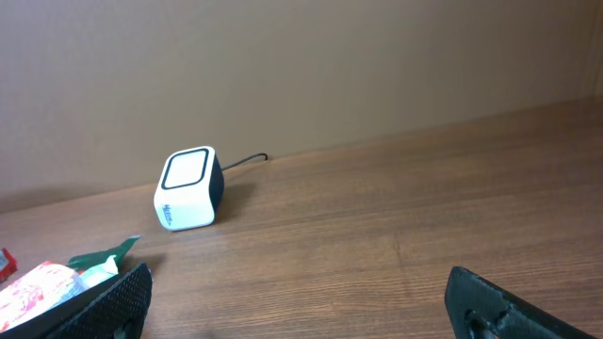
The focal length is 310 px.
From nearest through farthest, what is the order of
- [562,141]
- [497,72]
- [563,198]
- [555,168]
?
[563,198] < [555,168] < [562,141] < [497,72]

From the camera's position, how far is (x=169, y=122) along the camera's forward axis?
23.94 inches

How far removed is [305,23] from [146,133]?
1.249 ft

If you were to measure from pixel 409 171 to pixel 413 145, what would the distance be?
0.094 meters

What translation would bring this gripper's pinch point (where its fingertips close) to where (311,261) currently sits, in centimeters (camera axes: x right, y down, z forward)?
(1.5, 7.3, 26.1)

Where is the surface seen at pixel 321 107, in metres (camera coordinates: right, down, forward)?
(0.044, -0.117, 0.586)

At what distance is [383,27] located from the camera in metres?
0.517

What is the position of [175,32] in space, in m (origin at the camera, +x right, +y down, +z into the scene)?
(-0.214, -0.238, 0.530)

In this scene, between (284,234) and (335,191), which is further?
(335,191)

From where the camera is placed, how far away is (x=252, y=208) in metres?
0.484

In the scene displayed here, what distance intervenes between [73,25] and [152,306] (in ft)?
1.642

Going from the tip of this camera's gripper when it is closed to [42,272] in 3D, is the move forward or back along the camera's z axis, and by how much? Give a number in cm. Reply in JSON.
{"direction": "forward", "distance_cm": 11.4}

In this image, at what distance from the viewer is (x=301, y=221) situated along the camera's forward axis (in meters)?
0.426

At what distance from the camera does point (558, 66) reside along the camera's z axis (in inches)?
21.15

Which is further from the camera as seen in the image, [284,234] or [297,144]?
[297,144]

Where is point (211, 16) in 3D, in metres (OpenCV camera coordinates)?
(-0.148, -0.259, 0.516)

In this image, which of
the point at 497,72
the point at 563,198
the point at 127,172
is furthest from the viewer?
the point at 127,172

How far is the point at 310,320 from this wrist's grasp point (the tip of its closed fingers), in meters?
0.221

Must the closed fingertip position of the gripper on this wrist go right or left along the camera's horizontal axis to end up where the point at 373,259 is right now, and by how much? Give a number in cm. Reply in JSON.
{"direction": "right", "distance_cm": 8.3}

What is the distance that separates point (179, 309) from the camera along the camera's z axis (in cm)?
33.4

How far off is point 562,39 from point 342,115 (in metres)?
0.390

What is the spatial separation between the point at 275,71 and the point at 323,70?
0.286 ft

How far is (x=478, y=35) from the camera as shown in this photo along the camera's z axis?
0.517m

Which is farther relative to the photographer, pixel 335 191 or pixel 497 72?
pixel 497 72

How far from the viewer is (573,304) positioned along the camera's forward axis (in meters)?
0.247

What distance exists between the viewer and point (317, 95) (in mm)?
575

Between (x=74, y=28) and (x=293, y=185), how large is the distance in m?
0.473
